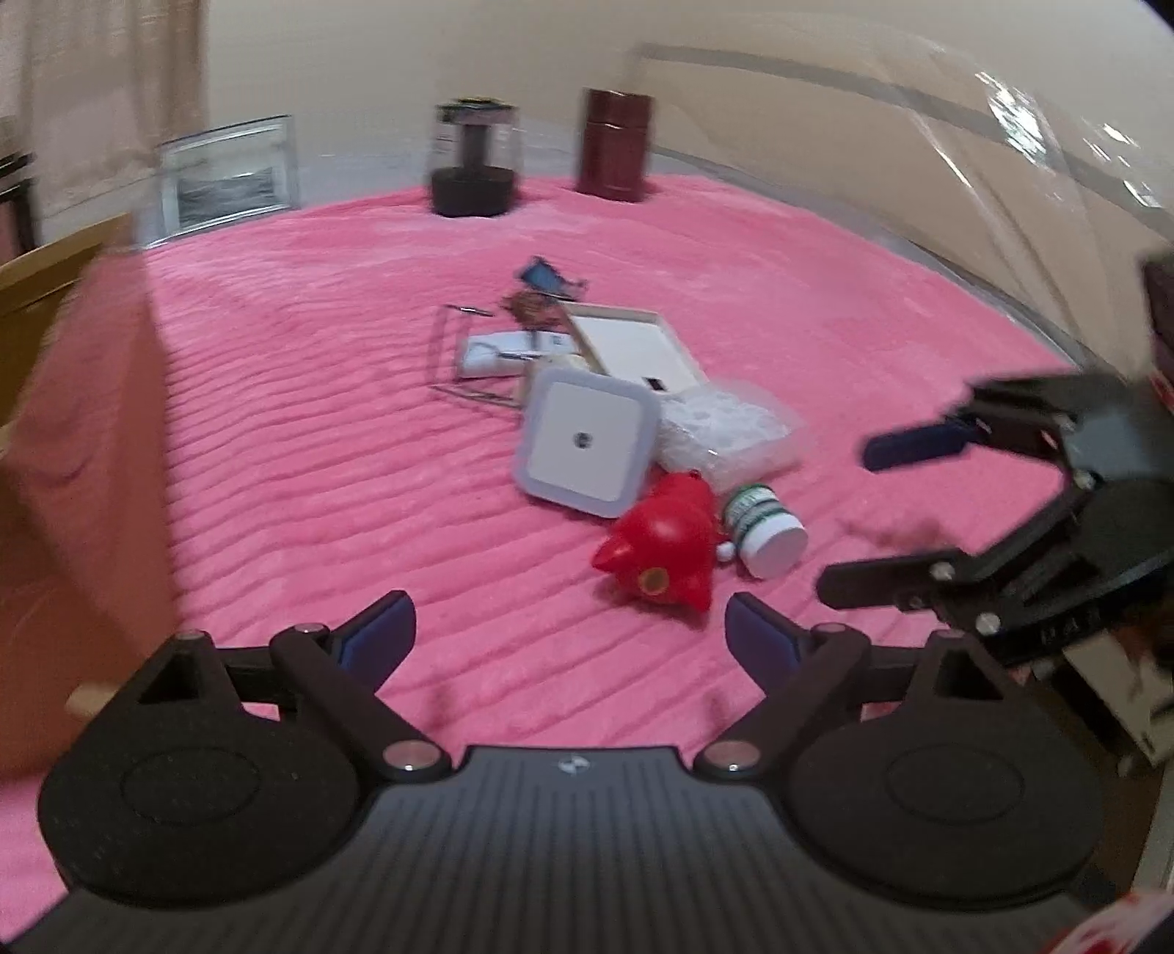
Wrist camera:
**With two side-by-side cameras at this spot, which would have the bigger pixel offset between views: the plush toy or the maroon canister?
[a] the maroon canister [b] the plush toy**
b

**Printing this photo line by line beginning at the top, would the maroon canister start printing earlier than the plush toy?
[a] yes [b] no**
a

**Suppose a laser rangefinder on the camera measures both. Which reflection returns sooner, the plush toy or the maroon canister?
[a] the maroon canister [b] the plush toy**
b

